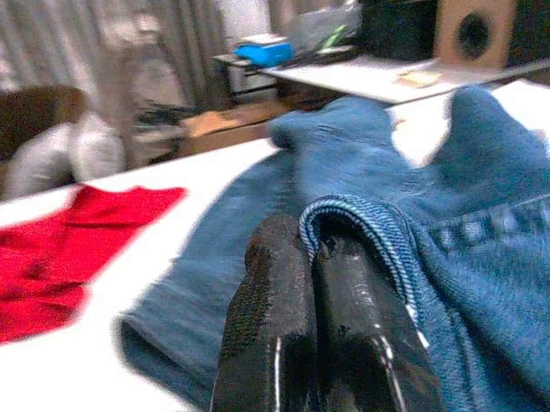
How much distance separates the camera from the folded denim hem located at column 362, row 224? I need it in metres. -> Seen from the camera, the folded denim hem located at column 362, row 224 lies at a depth of 0.076 metres.
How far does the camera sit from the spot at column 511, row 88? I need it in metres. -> The camera is separated from the spot at column 511, row 88 by 0.358 metres.
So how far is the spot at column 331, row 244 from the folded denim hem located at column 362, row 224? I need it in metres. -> A string stretched from the spot at column 331, row 244 to the folded denim hem located at column 362, row 224 would measure 0.008 metres.
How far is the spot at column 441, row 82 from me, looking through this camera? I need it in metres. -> From the lens, the spot at column 441, row 82 is about 0.859 metres away.
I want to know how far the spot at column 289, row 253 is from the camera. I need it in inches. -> From the viewpoint of this photo, the spot at column 289, row 253 is 2.8 inches away.
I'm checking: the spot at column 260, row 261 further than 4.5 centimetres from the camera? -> yes
